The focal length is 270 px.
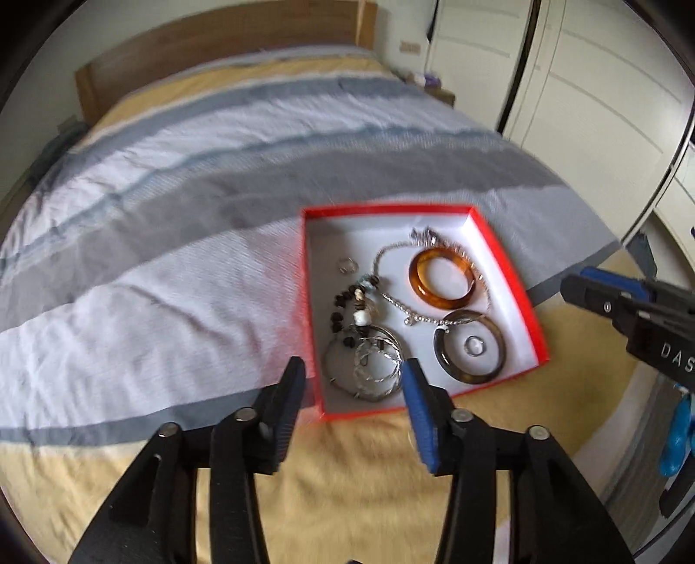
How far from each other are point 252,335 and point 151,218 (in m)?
0.265

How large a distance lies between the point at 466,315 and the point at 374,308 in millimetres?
97

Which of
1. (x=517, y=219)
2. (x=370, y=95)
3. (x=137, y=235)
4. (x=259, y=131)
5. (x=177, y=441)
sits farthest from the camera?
(x=370, y=95)

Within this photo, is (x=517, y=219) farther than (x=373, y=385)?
Yes

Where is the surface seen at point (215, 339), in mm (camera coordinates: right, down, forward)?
(-124, 40, 215)

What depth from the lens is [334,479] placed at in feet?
0.536

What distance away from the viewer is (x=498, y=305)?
268 mm

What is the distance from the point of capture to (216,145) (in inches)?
16.73

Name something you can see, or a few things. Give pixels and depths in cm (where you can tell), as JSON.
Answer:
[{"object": "striped bedspread", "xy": [174, 243], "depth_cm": 27.4}, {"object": "silver bangles", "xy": [369, 365]}, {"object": "amber bangle", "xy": [443, 300]}, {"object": "red box", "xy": [515, 295], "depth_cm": 24.4}, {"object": "dark bangle", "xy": [471, 378]}, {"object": "silver chain necklace", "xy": [393, 300]}]

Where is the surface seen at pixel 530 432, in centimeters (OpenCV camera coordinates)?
(5.4, 4.2, 6.0)

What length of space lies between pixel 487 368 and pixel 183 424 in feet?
0.910

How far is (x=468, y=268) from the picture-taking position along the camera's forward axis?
11.20 inches

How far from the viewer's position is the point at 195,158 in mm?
396

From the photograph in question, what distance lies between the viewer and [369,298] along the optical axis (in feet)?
0.848

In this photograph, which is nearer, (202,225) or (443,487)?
(443,487)

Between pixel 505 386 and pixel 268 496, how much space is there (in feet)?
0.743

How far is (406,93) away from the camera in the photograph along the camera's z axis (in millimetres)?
786

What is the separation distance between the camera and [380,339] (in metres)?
0.236
